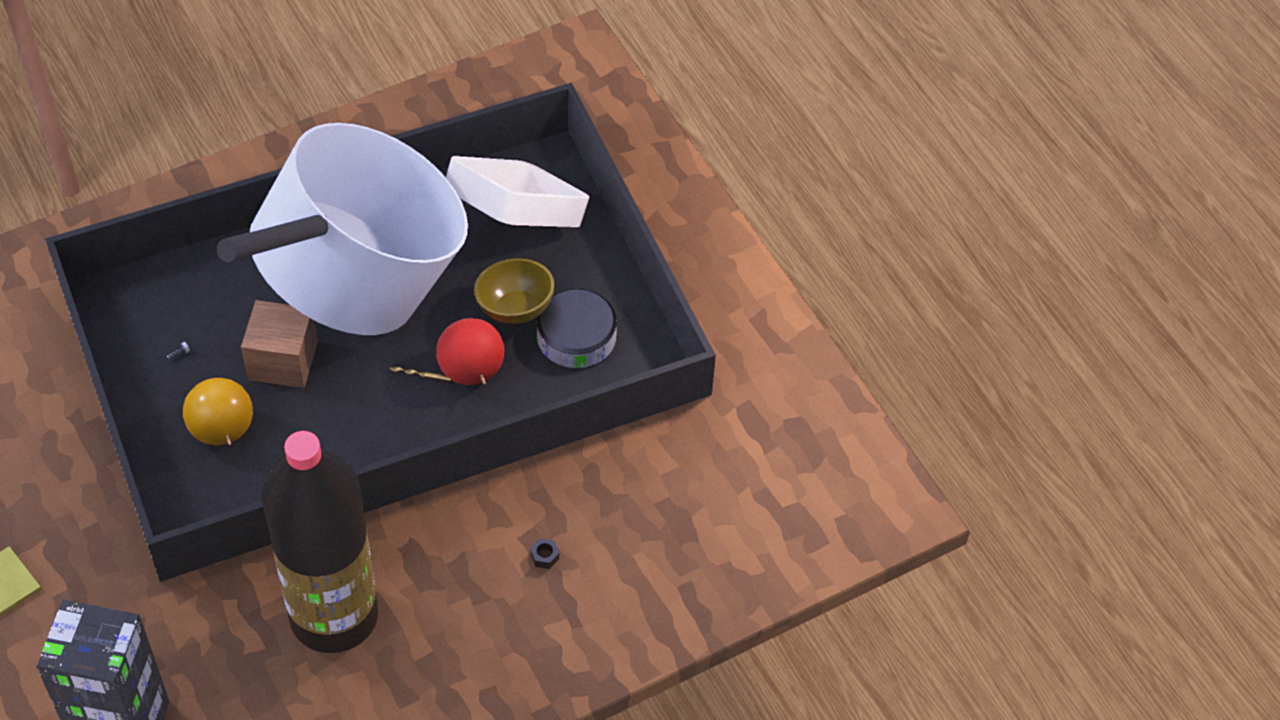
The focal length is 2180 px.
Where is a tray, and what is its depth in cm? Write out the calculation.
Position in the image: (519, 178)
Opposite edges: (446, 175), (584, 209)
Span in pixels = √((584 − 446)² + (209 − 175)²) = 142 px
True span ≈ 15.3 cm
Depth = focal length × true span / span in pixels = 2180 × 15.3 / 142 = 234.9 cm
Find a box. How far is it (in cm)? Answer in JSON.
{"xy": [101, 666], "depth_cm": 191.2}
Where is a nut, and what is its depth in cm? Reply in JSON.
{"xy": [544, 546], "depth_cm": 219.1}
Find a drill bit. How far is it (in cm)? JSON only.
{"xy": [422, 374], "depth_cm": 230.3}
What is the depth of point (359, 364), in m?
2.31
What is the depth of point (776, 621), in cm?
215.8
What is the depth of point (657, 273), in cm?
233.2
